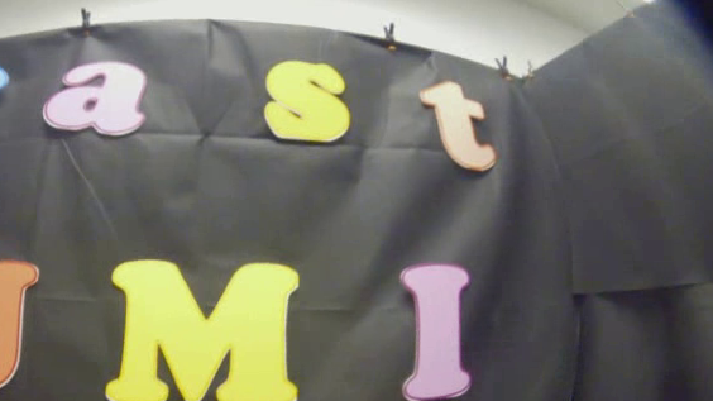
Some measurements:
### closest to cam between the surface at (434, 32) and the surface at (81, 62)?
the surface at (81, 62)

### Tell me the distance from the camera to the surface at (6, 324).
0.495 metres

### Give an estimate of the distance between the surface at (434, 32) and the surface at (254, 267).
1.121 metres

